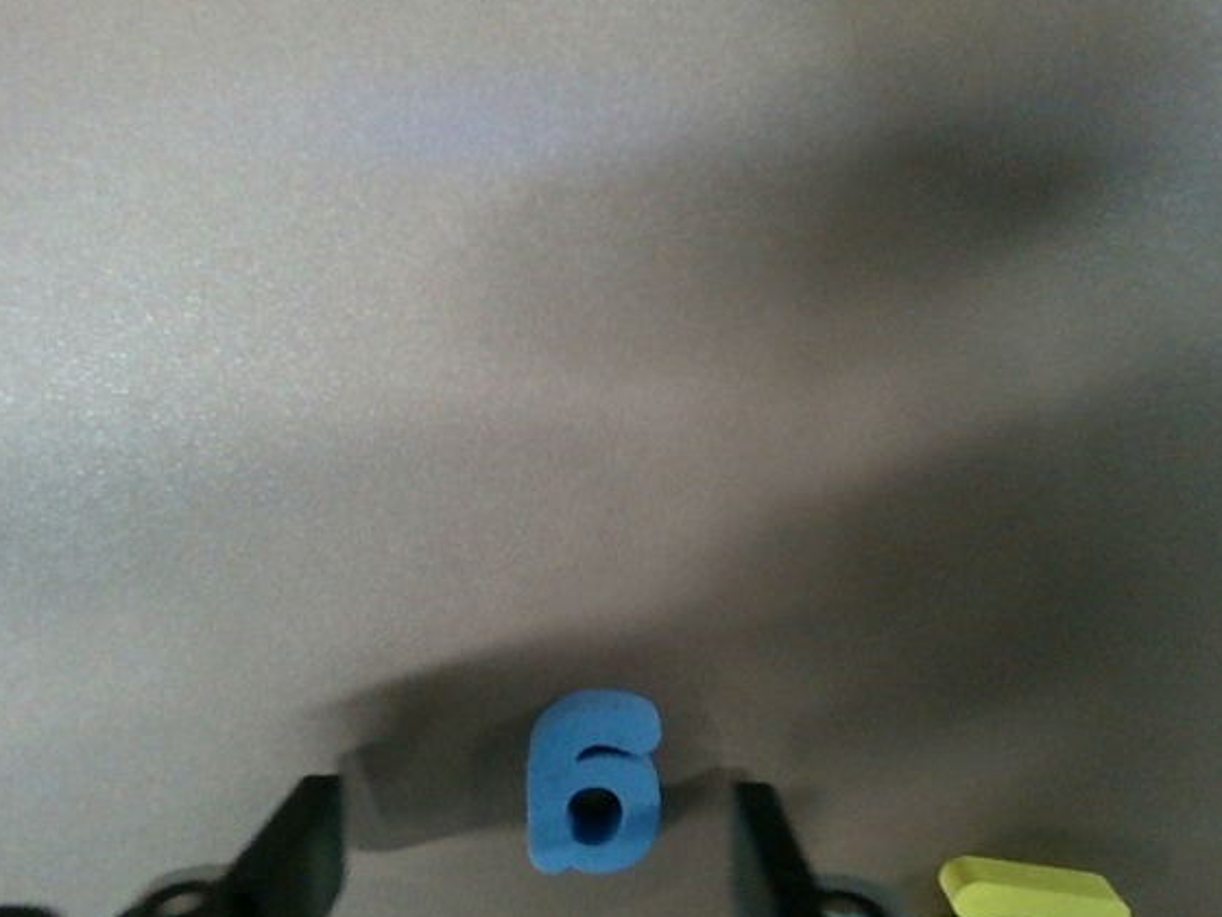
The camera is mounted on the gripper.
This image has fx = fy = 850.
Can you tell how far the blue g-like letter near (x=590, y=780) is from the camera? Use a full sentence.
Looking through the camera, the blue g-like letter near (x=590, y=780) is about 14.4 centimetres away.

the blue g-like letter near (x=590, y=780) how wide
Use a full sentence.
The width across the blue g-like letter near (x=590, y=780) works out to 2.3 centimetres.

Whats the length of the blue g-like letter near (x=590, y=780)
Use a full sentence.
In real life, the blue g-like letter near (x=590, y=780) is about 3.2 centimetres long.

